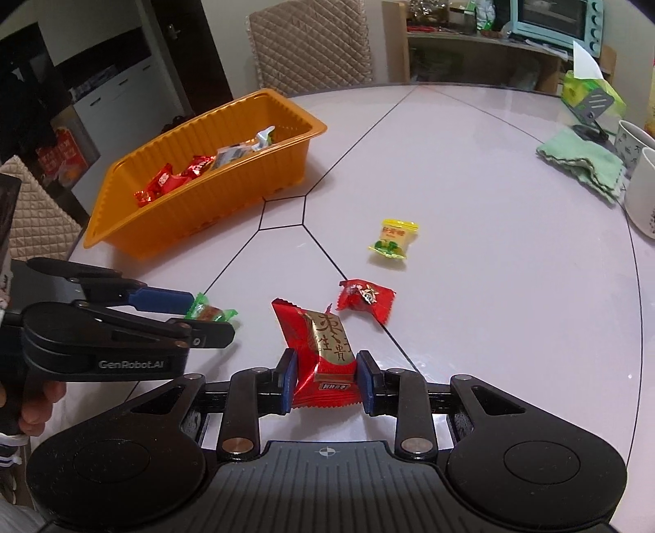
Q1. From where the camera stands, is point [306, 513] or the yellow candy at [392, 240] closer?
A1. Point [306, 513].

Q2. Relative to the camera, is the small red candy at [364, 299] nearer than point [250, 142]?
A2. Yes.

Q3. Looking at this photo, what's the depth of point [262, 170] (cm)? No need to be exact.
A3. 28 centimeters.

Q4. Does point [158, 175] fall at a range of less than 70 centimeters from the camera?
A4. Yes.

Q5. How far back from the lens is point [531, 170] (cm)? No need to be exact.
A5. 29 centimeters.

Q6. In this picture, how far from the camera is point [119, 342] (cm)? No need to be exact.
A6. 11 centimeters.

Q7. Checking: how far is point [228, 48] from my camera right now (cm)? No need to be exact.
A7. 101 centimeters.

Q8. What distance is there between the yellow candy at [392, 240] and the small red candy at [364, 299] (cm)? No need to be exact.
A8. 6 centimeters.

